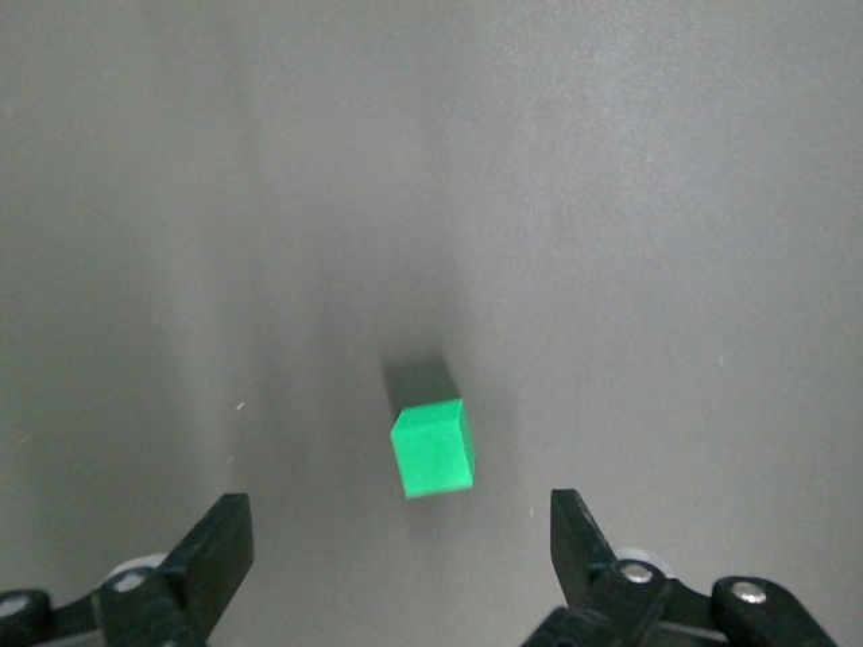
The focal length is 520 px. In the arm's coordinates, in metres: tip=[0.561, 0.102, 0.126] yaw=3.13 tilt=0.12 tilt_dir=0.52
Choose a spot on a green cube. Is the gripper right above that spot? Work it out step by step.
Green cube: pixel (432, 449)
Where the gripper would land: (434, 427)
Offset right in the image ≈ -0.001 m
Offset up in the image ≈ -0.012 m
Image right, in the arm's axes = (cos(yaw), sin(yaw)) = (cos(3.13), sin(3.13)) = (-1.000, 0.012)
Image up, in the arm's axes = (-sin(yaw), cos(yaw)) = (-0.012, -1.000)
Move = offset right × image right + offset up × image up = -0.001 × (-1.000, 0.012) + (-0.012) × (-0.012, -1.000) = (0.001, 0.012) m
Target = tip + move = (0.561, 0.102) + (0.001, 0.012) = (0.562, 0.114) m
Distance to move = √(0.001² + 0.012²) = 0.012 m
Lined up (within 0.02 m)? 0.012 < 0.02, so yes
